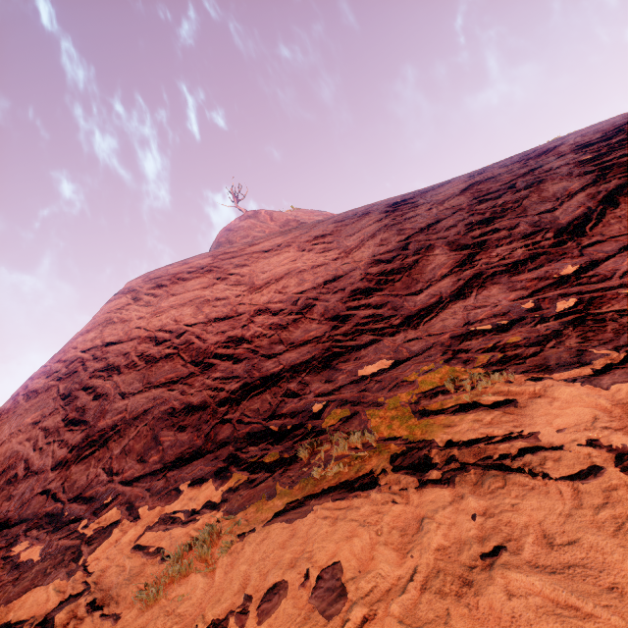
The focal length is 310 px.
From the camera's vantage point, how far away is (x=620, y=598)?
1100 mm

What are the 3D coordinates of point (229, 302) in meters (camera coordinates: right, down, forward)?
(-2.39, -0.32, 8.85)

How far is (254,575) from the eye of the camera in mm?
1944

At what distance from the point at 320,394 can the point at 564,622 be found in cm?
333

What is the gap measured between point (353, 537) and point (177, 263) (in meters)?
14.5

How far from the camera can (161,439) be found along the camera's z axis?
4.88 m

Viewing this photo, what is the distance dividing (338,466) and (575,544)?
5.22 feet

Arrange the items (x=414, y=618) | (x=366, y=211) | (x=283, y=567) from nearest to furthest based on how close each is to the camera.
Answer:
(x=414, y=618)
(x=283, y=567)
(x=366, y=211)

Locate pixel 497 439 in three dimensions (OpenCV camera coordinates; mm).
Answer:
(1279, 870, 2184)

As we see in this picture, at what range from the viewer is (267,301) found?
8250 mm

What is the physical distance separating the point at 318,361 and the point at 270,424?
1.42 metres

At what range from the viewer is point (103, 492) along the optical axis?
171 inches

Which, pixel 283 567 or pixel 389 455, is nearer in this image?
pixel 283 567

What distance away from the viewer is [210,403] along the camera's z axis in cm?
521

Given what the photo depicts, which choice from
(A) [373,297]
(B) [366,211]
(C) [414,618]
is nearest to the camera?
(C) [414,618]

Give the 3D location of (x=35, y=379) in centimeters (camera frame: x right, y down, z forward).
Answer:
(-726, 170, 820)

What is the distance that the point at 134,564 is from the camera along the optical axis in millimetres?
2693

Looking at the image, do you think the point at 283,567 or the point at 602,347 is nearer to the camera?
the point at 283,567

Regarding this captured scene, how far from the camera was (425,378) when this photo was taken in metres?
3.60

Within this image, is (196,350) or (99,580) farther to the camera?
(196,350)

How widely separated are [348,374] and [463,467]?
2488 millimetres

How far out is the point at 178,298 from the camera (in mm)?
9914

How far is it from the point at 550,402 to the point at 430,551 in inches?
58.6
